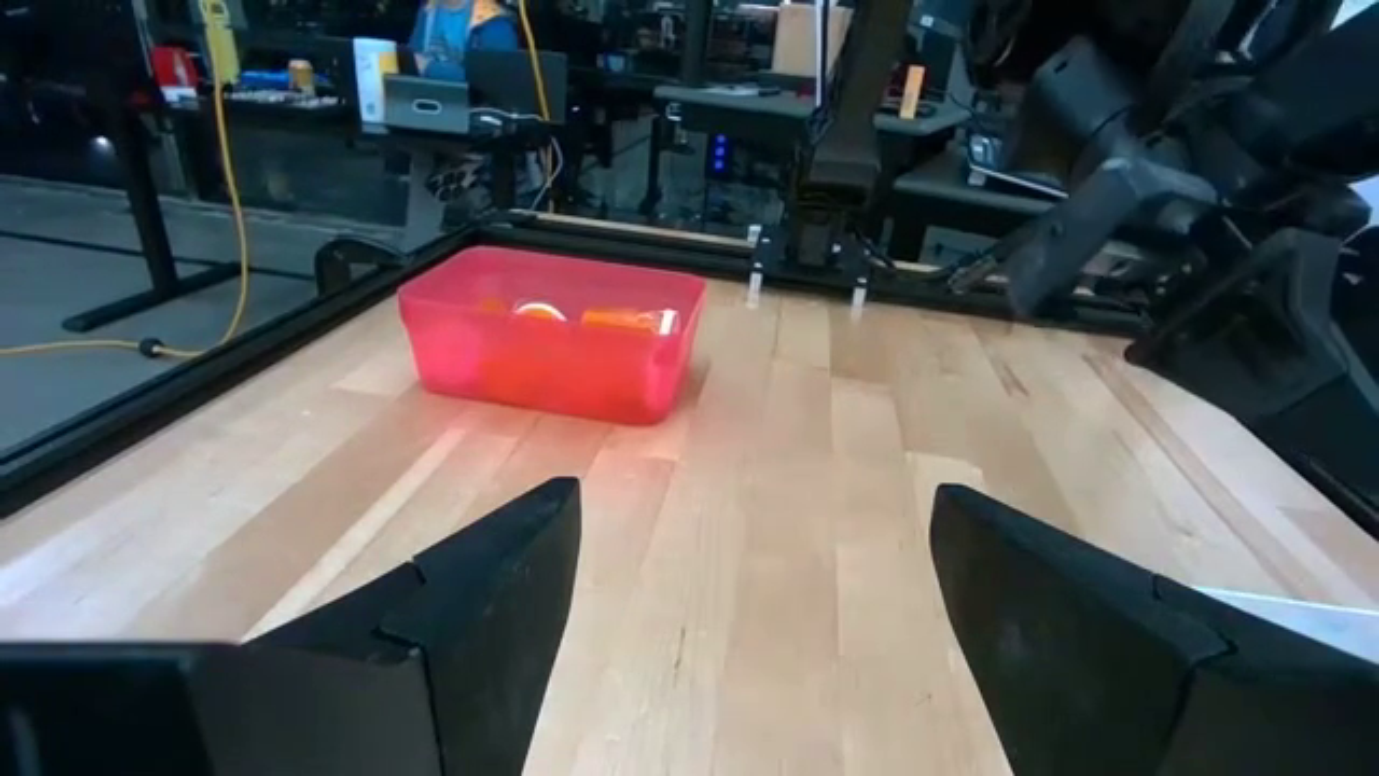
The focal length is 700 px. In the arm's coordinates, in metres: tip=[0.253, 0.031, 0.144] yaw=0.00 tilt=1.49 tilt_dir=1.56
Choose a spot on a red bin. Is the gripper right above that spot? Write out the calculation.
Red bin: at (548, 333)
Spot straight below the gripper: below the image
Offset right in the image ≈ -0.090 m
Offset up in the image ≈ 0.300 m
Image right, in the arm's axes = (cos(yaw), sin(yaw)) = (cos(0.00), sin(0.00)) = (1.000, 0.000)
Image up, in the arm's axes = (-sin(yaw), cos(yaw)) = (0.000, 1.000)
Move = offset right * image right + offset up * image up = -0.090 * (1.000, 0.000) + 0.300 * (0.000, 1.000) = (-0.090, 0.300) m
New position = tip + move = (0.253, 0.031) + (-0.090, 0.300) = (0.163, 0.331) m
Distance to move = sqrt((-0.090)^2 + 0.300^2) = 0.313 m
Lined up (within 0.02 m)? 0.313 >= 0.02, so no
